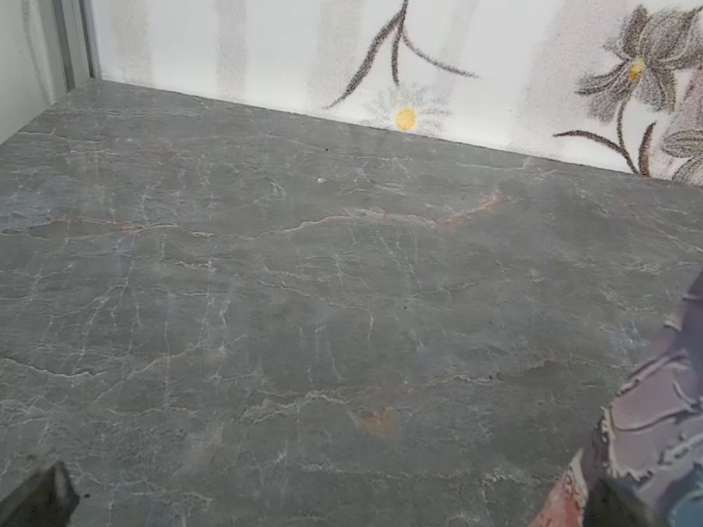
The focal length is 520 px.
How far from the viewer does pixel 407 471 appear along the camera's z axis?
22.6 cm

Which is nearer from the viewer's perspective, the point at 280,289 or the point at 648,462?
the point at 648,462

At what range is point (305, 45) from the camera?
17.66 inches

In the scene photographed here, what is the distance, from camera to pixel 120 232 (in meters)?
0.30

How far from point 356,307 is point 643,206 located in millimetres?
263

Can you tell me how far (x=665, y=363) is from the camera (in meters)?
0.12

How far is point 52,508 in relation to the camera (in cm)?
9.3

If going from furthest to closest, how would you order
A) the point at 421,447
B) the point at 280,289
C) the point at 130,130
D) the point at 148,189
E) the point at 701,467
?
the point at 130,130, the point at 148,189, the point at 280,289, the point at 421,447, the point at 701,467

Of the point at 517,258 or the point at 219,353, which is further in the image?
the point at 517,258

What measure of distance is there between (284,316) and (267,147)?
6.61 inches

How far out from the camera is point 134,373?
0.777 feet

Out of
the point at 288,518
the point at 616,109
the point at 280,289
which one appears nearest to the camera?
the point at 288,518

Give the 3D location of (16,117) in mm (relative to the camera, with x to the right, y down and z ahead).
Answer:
(-283, -116, 409)

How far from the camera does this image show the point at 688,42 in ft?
1.41

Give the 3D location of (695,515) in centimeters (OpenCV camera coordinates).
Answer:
(6.4, 4.3, 10.6)

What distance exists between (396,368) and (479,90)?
0.29 m

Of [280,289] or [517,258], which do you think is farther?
[517,258]

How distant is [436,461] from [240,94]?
0.37m

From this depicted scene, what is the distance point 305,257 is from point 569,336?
15.3 centimetres

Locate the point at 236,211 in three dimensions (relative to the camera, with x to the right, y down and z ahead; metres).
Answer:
(-0.076, -0.033, 0.333)

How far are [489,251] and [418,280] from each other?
6.1 centimetres

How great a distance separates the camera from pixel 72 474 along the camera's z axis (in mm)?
202

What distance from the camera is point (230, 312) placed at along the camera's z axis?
27.2cm
